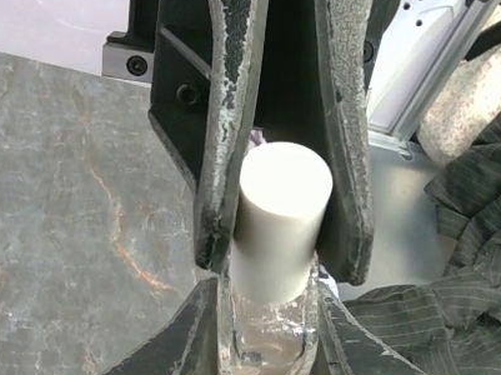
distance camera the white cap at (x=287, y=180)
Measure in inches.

3.4 inches.

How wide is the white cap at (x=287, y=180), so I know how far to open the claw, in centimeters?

1.4 centimeters.

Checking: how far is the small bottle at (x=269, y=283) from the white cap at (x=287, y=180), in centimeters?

2.1 centimeters.

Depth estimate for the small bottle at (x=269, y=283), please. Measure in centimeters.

9.9 centimeters.

